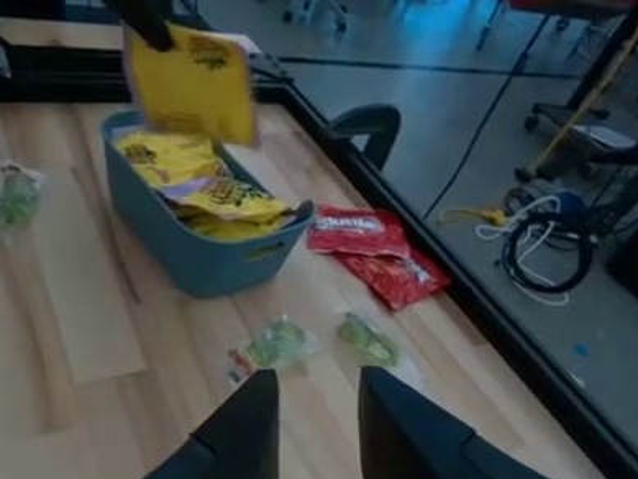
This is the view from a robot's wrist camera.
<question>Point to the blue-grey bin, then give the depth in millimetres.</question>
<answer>(200, 246), 318 millimeters</answer>
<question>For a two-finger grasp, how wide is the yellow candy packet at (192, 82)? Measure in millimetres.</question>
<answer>67 millimeters.</answer>
